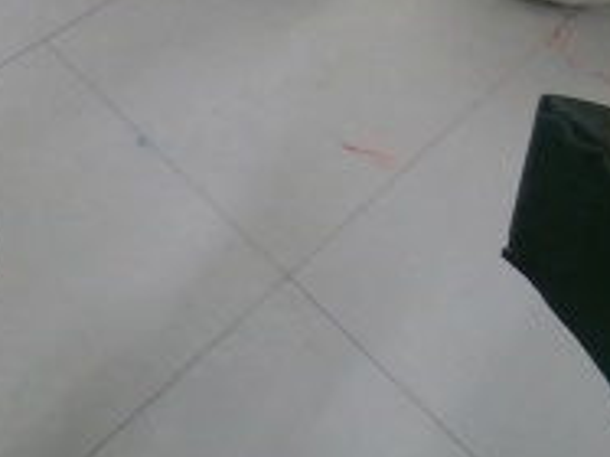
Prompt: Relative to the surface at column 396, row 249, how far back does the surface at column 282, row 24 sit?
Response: Depth-wise, the surface at column 282, row 24 exceeds the surface at column 396, row 249 by 2.7 centimetres.

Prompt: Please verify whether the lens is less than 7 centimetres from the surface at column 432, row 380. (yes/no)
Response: no

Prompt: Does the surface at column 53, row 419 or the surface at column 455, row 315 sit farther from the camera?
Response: Between the surface at column 53, row 419 and the surface at column 455, row 315, the greater distance from the camera belongs to the surface at column 455, row 315.

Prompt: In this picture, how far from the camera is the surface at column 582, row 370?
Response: The camera sees the surface at column 582, row 370 at a depth of 17.1 centimetres.

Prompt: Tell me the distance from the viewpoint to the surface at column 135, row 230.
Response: The image puts the surface at column 135, row 230 at a depth of 16.3 centimetres.

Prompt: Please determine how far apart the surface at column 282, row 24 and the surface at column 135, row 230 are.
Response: The vector from the surface at column 282, row 24 to the surface at column 135, row 230 has a length of 7.9 centimetres.

